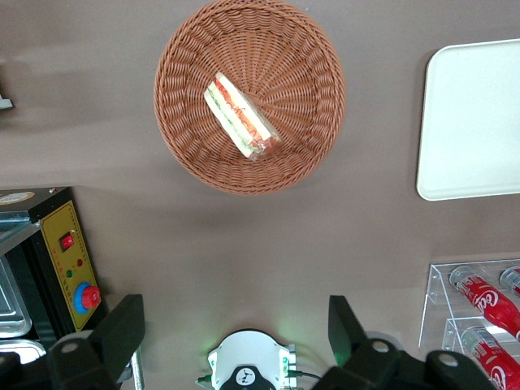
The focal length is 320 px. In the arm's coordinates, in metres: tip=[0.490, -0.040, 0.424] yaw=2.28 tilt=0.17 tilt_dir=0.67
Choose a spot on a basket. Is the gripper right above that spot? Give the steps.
Basket: pixel (188, 138)
Where the gripper would land: (255, 150)
Gap right in the image: about -0.111 m
Gap up in the image: about 0.026 m
Image right, in the arm's axes = (cos(yaw), sin(yaw)) = (cos(2.28), sin(2.28)) = (-0.651, 0.759)
Image up, in the arm's axes = (-sin(yaw), cos(yaw)) = (-0.759, -0.651)
Move = gap right * image right + gap up * image up = -0.111 * (-0.651, 0.759) + 0.026 * (-0.759, -0.651) = (0.053, -0.101) m
Goal = tip + move = (0.490, -0.040) + (0.053, -0.101) = (0.543, -0.141) m
Length of the move = sqrt(0.053^2 + (-0.101)^2) = 0.114 m
Lined up (within 0.02 m)? 0.114 >= 0.02, so no
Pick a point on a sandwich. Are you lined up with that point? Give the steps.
Sandwich: pixel (241, 116)
Where the gripper would land: (255, 150)
Gap right in the image: about -0.016 m
Gap up in the image: about 0.066 m
Image right, in the arm's axes = (cos(yaw), sin(yaw)) = (cos(2.28), sin(2.28)) = (-0.651, 0.759)
Image up, in the arm's axes = (-sin(yaw), cos(yaw)) = (-0.759, -0.651)
Move = gap right * image right + gap up * image up = -0.016 * (-0.651, 0.759) + 0.066 * (-0.759, -0.651) = (-0.040, -0.055) m
Goal = tip + move = (0.490, -0.040) + (-0.040, -0.055) = (0.450, -0.095) m
Length of the move = sqrt((-0.040)^2 + (-0.055)^2) = 0.068 m
Lined up (within 0.02 m)? 0.068 >= 0.02, so no
